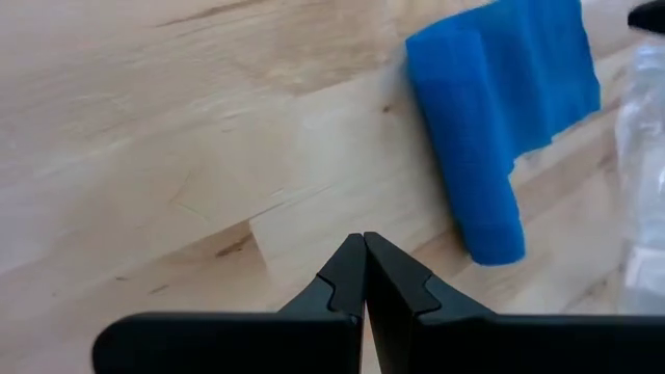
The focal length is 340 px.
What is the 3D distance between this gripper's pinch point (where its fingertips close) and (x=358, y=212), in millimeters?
71

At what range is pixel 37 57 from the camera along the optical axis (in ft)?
0.40

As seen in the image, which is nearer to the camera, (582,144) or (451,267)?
(451,267)

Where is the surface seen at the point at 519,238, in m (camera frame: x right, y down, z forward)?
(0.105, 0.028, 0.191)

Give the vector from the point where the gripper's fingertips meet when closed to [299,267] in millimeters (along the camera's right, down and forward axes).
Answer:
(-28, 19, 58)

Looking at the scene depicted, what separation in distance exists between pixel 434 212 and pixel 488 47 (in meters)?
0.11

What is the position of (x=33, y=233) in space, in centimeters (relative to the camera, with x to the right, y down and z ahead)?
(-11.1, 1.6, 12.3)

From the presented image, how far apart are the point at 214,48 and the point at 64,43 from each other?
0.05m

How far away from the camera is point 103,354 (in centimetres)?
3.5

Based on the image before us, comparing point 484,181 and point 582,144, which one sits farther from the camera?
point 582,144

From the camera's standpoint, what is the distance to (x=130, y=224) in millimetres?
136

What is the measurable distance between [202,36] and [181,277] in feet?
0.34

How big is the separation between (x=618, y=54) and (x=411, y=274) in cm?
32.9

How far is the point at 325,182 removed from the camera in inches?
6.74

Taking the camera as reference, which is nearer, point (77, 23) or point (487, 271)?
point (77, 23)

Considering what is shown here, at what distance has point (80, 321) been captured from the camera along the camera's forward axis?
0.13 meters

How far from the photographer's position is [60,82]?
4.91 inches

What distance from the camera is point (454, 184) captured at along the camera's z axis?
18.9 cm

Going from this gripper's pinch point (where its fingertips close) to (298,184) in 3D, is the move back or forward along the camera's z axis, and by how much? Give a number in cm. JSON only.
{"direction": "forward", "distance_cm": 5.6}

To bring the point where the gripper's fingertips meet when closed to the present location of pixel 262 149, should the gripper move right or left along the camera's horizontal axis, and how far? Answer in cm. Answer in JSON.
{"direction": "left", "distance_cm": 4.4}

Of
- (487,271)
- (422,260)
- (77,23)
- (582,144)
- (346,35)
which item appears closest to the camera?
(77,23)

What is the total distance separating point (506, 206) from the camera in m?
0.19

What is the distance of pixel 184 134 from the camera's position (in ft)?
0.47

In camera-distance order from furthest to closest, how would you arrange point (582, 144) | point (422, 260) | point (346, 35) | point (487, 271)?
point (582, 144), point (487, 271), point (422, 260), point (346, 35)

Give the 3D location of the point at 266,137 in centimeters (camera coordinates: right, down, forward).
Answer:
(-3.2, -2.4, 15.8)

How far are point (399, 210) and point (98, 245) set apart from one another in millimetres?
143

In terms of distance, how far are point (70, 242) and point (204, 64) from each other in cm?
8.9
